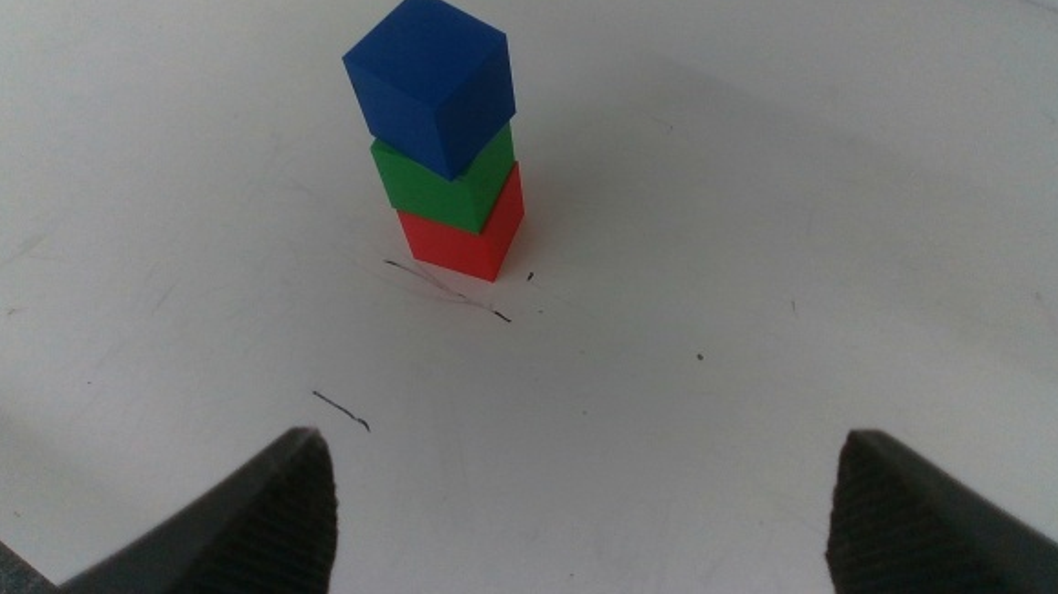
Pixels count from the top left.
For the blue cube, the width is 6.8 centimetres.
The blue cube sits 34.2 centimetres from the camera.
